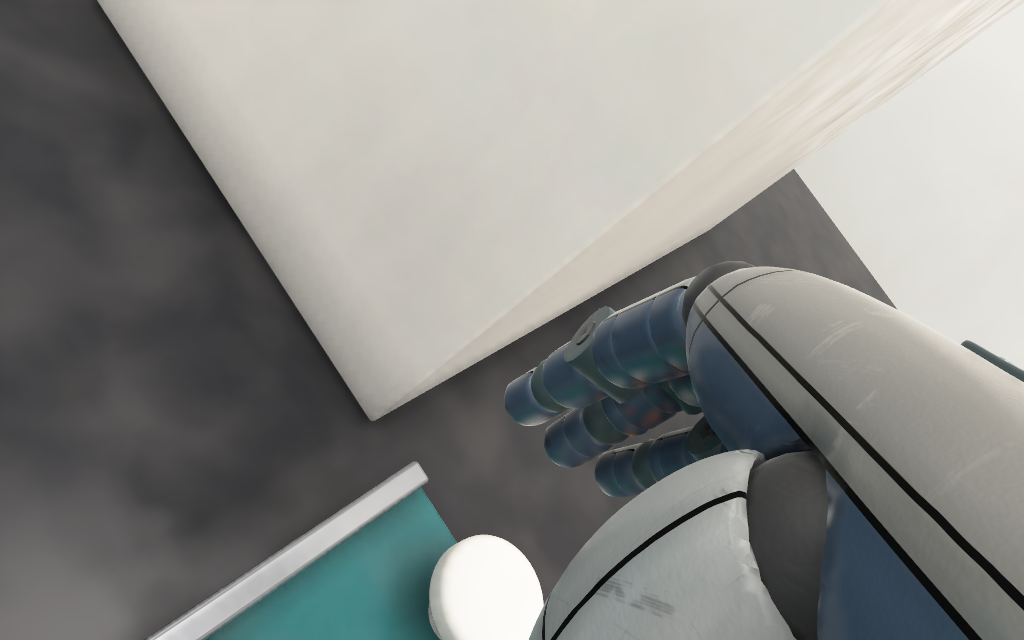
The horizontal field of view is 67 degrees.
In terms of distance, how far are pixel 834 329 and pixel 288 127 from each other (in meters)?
0.27

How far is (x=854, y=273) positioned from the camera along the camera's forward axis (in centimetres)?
81.5

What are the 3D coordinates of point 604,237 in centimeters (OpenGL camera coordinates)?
(3.1, 2.7, -25.6)

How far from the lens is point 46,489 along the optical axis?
25.3 centimetres

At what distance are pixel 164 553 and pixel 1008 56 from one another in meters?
1.34

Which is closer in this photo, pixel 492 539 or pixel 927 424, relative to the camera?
pixel 927 424

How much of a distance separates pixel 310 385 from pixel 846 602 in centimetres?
29.2

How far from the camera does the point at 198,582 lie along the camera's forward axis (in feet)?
0.88

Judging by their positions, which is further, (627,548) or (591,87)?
(591,87)

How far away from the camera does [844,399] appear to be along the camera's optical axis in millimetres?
81

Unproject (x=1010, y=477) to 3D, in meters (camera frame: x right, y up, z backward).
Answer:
(0.041, -0.013, -0.063)

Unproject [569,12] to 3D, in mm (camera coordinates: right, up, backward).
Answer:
(17, 91, -230)

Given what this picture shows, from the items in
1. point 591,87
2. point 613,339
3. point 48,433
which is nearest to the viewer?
point 613,339

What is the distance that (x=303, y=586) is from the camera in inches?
10.07

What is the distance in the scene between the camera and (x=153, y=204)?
1.086 feet

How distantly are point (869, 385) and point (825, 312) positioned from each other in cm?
1.9

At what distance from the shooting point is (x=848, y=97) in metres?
0.34

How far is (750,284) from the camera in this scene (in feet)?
0.37

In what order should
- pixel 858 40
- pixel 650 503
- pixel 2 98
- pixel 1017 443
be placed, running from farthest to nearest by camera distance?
pixel 2 98 > pixel 858 40 > pixel 650 503 > pixel 1017 443

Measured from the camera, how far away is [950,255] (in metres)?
1.30

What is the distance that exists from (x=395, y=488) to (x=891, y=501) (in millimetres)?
238

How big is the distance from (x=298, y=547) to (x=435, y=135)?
0.15 meters

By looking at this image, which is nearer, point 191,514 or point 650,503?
point 650,503
